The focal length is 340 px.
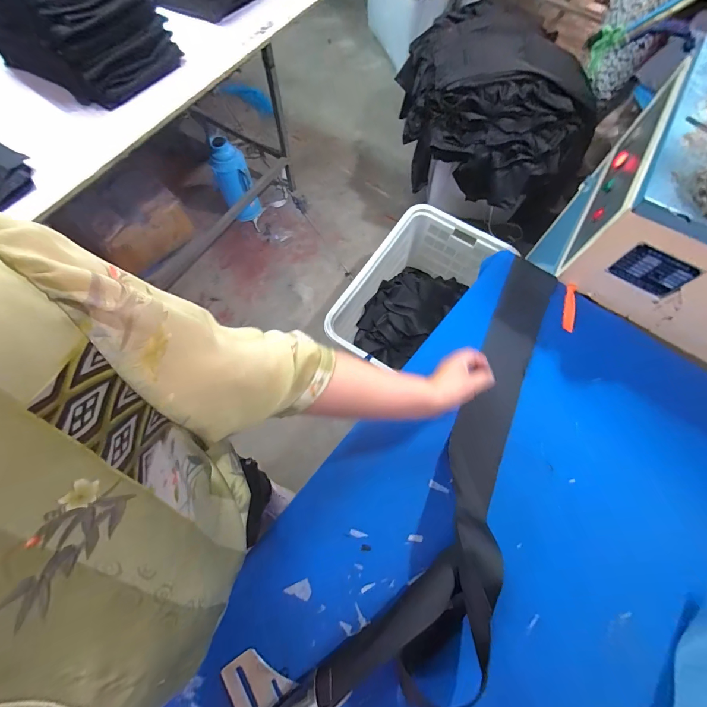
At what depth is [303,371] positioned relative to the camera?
38.6 centimetres

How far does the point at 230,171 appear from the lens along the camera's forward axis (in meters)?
1.46

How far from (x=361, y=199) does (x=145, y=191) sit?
39.96 inches

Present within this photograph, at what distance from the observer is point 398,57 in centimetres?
210.7

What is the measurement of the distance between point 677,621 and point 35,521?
29.46 inches

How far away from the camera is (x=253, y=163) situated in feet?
6.31

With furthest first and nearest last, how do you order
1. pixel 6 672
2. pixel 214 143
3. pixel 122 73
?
pixel 214 143, pixel 122 73, pixel 6 672

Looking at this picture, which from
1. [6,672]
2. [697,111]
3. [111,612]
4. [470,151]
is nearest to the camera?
[6,672]

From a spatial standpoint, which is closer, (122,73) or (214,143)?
(122,73)

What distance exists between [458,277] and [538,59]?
2.698ft

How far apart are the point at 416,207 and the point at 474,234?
0.809ft

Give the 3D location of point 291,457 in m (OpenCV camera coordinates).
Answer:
(-0.245, 0.409, 1.328)

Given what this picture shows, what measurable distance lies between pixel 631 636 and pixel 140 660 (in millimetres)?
638

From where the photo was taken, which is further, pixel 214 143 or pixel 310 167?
pixel 310 167

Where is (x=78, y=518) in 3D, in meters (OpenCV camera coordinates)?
(-0.140, 0.084, 0.172)

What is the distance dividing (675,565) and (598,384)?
28.8cm

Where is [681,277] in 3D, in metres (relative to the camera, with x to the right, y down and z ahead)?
(0.555, -0.129, 0.570)

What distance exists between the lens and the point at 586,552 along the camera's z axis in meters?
0.54

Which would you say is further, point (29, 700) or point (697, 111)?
point (697, 111)

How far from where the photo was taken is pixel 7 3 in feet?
2.20

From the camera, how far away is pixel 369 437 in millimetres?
589

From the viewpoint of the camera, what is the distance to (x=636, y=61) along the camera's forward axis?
120.1cm

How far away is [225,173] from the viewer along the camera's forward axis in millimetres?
1453
